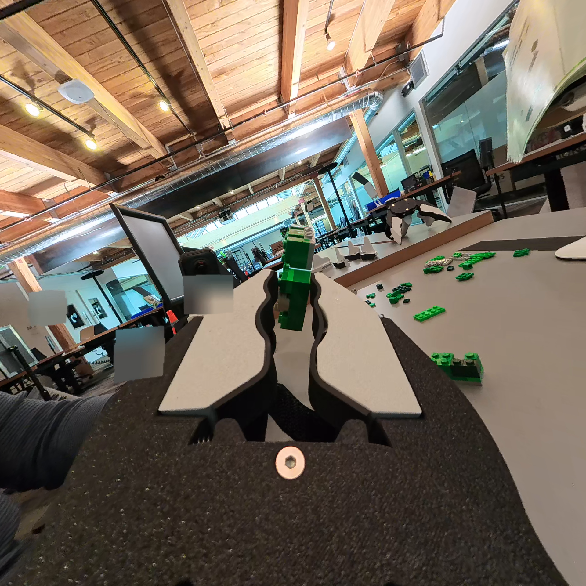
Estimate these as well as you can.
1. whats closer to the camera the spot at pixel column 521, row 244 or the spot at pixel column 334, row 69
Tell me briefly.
It looks like the spot at pixel column 521, row 244 is nearer.
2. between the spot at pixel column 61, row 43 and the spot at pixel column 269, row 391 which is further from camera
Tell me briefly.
I think the spot at pixel column 61, row 43.
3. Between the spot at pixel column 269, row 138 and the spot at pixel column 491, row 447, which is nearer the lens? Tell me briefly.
Closer: the spot at pixel column 491, row 447
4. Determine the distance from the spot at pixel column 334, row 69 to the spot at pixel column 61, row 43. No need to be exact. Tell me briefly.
The distance is about 4.0 meters.
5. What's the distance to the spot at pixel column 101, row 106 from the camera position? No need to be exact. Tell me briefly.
It's roughly 2.7 meters from the lens.
